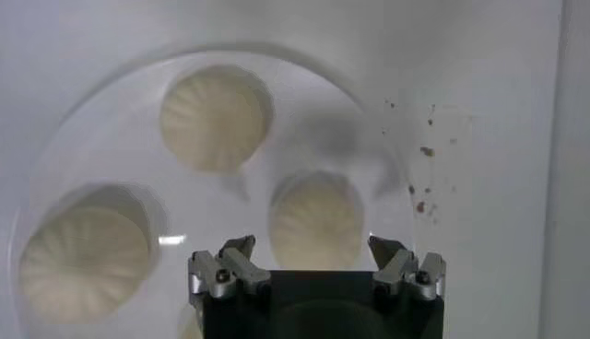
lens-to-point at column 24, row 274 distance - 0.217 m.
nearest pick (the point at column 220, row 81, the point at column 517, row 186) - The point at column 220, row 81.
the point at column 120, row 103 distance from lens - 0.236 m.
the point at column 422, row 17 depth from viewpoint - 0.303 m.
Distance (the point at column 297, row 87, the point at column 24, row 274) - 0.249 m.
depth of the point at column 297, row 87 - 0.258 m.
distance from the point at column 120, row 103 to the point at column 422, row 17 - 0.292 m.
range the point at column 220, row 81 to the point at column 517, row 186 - 0.320 m.
